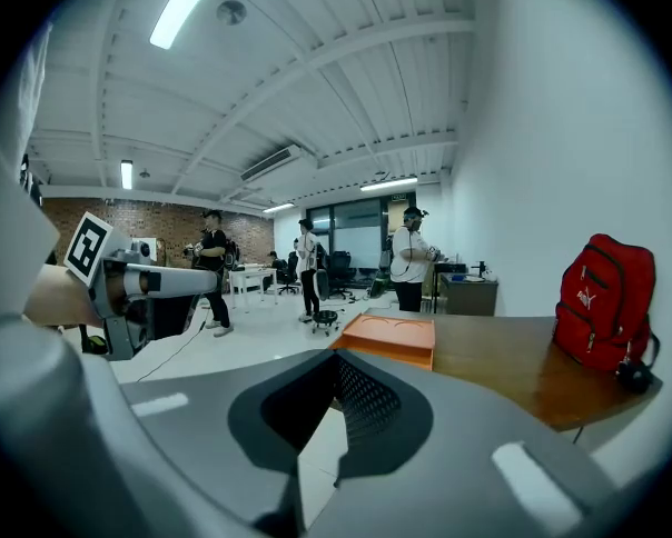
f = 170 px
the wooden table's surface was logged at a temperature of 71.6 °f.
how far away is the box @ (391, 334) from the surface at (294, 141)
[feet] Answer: About 9.9 ft.
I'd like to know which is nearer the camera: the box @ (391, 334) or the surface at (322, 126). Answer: The box @ (391, 334).
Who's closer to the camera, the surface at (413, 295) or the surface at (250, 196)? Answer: The surface at (413, 295).
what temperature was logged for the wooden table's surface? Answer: 71.6 °f
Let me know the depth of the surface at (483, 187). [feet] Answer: About 4.3 ft.
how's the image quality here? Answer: brightly lit, with fisheye distortion and dark corners
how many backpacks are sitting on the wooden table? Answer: there's just one backpack on the table.
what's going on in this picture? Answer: it's a wide view of a bright indoor workspace with a few people standing in the background, a wooden table with a red backpack and an orange tray, and a gripper in the foreground.
